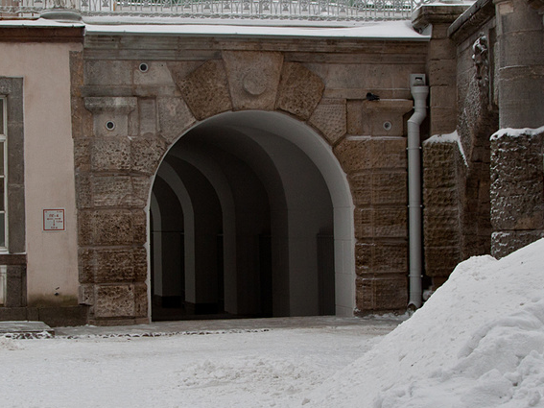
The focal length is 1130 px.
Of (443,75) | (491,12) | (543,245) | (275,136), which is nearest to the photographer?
(543,245)

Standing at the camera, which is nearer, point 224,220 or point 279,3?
point 279,3

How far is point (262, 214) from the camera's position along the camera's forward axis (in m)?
19.7

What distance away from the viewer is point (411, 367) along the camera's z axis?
4.51 meters

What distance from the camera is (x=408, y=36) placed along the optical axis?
13991mm

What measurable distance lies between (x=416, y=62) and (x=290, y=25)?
166 cm

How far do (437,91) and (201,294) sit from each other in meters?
9.83

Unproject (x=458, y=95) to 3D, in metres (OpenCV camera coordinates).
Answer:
(2.27, -1.33, 13.79)

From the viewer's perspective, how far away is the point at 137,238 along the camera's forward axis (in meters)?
13.2

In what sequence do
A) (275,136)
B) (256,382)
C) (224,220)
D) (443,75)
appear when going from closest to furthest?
(256,382) < (443,75) < (275,136) < (224,220)

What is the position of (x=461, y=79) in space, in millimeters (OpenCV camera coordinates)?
(2275, -1496, 13517)

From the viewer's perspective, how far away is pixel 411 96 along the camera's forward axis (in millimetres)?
14172

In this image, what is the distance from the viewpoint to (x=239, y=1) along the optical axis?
14.3m

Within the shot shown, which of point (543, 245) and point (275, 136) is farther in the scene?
point (275, 136)

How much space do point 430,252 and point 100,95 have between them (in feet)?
14.5

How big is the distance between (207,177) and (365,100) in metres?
8.63

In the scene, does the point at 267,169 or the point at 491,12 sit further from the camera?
the point at 267,169

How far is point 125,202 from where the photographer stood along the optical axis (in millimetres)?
13216

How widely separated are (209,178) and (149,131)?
8767 mm

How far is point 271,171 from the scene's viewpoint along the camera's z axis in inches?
707

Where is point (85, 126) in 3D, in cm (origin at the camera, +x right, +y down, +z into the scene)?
(-219, -91, 1318)

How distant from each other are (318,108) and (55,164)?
3311 millimetres

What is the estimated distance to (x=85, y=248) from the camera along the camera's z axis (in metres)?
13.1
